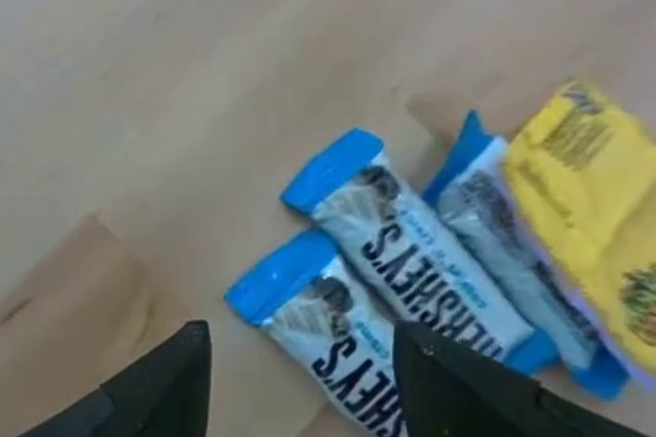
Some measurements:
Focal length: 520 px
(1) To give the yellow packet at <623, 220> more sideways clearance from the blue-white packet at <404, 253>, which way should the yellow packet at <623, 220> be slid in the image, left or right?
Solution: right
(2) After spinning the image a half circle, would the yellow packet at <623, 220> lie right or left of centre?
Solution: left
